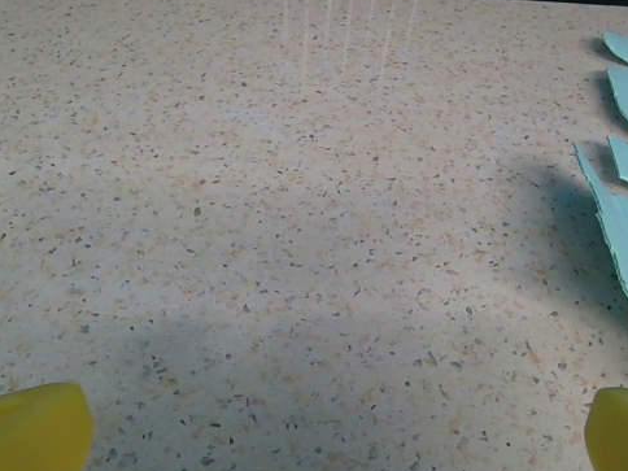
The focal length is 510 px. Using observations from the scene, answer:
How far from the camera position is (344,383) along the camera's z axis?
183 mm

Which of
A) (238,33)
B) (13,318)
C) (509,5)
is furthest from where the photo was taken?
(509,5)

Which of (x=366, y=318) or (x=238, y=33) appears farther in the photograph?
(x=238, y=33)

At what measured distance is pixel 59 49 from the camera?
1.036ft

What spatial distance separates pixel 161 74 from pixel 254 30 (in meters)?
0.079

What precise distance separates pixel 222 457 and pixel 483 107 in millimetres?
241

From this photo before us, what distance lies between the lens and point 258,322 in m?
0.197

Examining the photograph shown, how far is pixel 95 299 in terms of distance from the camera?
7.90 inches

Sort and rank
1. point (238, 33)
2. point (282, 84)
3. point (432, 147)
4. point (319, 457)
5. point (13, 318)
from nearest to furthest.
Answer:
point (319, 457), point (13, 318), point (432, 147), point (282, 84), point (238, 33)

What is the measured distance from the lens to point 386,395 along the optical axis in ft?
0.592

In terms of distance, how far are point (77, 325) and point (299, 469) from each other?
9.9cm

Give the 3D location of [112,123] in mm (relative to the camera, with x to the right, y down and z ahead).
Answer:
(-108, -60, 271)

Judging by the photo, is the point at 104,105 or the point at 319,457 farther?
the point at 104,105

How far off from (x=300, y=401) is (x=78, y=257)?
0.111 meters

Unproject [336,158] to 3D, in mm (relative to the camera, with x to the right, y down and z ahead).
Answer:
(12, -40, 262)

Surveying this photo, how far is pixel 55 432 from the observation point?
0.281 feet

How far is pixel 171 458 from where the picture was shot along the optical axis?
6.43 inches

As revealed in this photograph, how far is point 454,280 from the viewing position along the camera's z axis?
21.4 cm

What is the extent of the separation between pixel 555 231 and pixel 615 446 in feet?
0.559

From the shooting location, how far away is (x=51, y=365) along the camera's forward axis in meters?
0.182

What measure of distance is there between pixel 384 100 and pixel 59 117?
0.596ft

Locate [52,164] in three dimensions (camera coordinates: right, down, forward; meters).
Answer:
(-0.128, -0.035, 0.249)

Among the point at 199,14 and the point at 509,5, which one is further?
the point at 509,5
